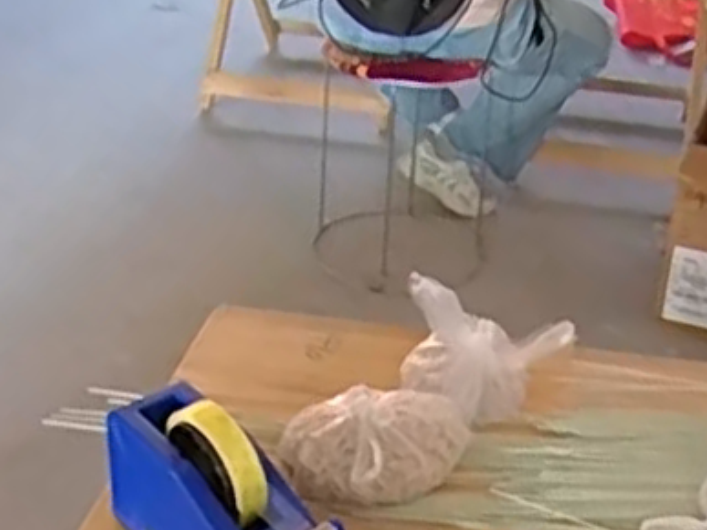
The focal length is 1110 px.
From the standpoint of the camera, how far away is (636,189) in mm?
2668

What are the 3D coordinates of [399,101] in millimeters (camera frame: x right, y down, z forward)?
(95, -338, 2303)

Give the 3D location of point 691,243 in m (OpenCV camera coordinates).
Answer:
(0.610, -0.038, 1.974)

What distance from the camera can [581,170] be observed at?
2.659m

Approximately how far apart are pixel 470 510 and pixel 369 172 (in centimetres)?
151.4

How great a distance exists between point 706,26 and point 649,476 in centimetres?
194.6

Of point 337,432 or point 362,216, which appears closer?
point 337,432

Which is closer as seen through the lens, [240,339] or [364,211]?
[240,339]

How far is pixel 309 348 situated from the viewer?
1019 millimetres

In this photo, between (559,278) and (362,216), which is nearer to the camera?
(362,216)

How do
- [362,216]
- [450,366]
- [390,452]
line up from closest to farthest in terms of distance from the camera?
1. [390,452]
2. [450,366]
3. [362,216]

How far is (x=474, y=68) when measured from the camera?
2025mm

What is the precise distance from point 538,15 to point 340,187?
545mm

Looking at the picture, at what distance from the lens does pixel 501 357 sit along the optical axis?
959mm

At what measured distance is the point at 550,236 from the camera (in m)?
2.593

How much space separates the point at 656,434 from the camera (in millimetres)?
890

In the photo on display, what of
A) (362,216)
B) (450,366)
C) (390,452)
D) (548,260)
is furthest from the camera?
(548,260)

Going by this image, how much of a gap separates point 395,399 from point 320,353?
0.141 m

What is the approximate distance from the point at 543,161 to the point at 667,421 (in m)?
1.765

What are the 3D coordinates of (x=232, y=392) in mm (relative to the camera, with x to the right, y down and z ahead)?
(-100, 106, 945)

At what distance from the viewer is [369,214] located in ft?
7.582

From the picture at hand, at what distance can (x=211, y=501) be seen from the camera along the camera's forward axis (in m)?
0.728

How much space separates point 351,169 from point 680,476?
59.61 inches
